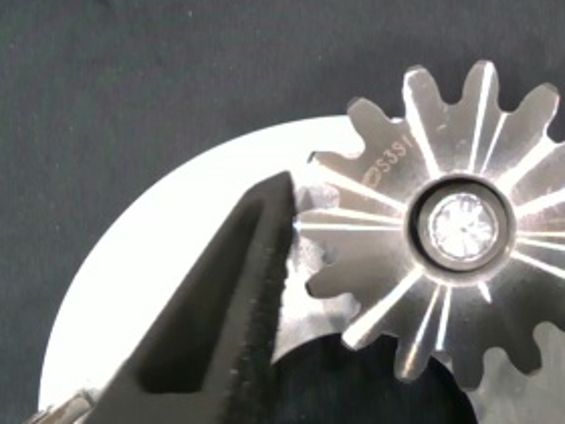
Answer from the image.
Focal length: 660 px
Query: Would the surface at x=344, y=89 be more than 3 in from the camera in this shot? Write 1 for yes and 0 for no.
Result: 1
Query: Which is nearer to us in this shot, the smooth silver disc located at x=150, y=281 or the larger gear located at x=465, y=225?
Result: The larger gear
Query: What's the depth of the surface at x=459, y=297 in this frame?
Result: 100 mm
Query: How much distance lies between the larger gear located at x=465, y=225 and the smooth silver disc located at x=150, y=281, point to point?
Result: 65 mm
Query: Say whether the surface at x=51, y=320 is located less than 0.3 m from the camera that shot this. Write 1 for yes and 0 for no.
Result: 1
